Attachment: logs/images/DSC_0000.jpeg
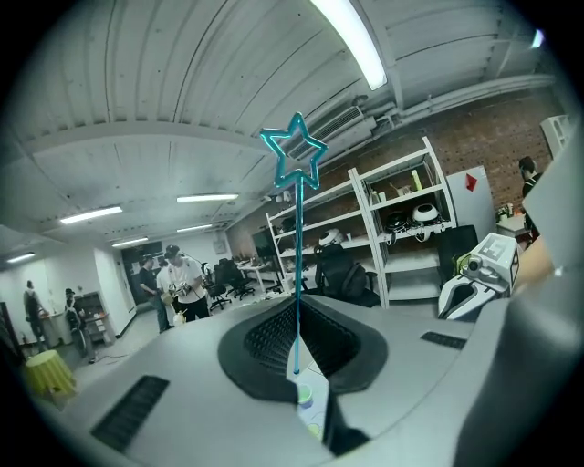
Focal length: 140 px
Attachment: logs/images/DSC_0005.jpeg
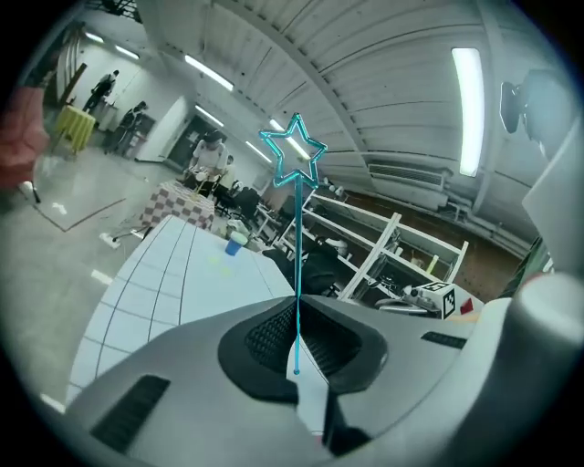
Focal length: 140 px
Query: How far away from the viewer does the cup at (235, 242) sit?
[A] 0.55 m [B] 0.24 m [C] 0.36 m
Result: A
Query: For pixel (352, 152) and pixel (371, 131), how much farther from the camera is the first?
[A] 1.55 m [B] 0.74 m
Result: B
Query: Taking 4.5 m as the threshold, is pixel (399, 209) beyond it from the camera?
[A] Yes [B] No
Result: B
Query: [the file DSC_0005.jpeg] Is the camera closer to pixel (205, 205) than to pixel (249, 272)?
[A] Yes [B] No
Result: B
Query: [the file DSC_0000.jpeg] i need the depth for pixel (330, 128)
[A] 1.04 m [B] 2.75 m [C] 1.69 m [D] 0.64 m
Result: C
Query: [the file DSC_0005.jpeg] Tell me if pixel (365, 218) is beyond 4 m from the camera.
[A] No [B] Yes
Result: A
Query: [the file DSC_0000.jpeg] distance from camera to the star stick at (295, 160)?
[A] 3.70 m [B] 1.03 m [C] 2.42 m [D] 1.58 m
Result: C
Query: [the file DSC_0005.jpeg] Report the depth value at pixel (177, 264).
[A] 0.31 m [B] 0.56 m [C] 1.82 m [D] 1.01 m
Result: A
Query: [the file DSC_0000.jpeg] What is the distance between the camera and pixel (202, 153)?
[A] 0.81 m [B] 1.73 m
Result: B
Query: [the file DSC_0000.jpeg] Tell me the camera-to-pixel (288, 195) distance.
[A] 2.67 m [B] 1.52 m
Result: A
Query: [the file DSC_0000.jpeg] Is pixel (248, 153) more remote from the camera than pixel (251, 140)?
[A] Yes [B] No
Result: A
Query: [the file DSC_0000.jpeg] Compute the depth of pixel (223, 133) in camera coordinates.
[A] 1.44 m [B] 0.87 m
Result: A
